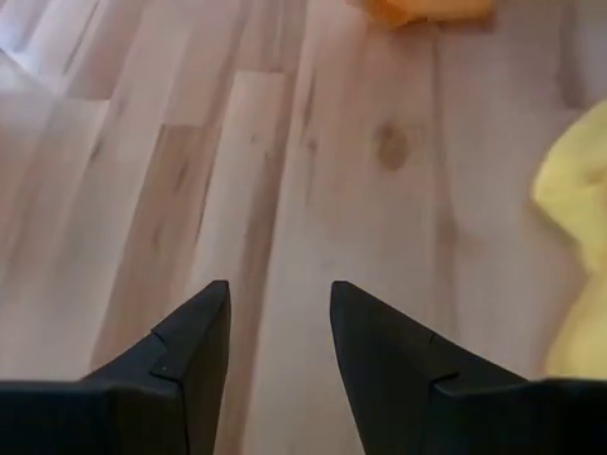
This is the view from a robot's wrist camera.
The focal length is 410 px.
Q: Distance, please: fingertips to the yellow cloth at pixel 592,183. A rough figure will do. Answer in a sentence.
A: The yellow cloth at pixel 592,183 lies roughly 0.19 m from the fingertips.
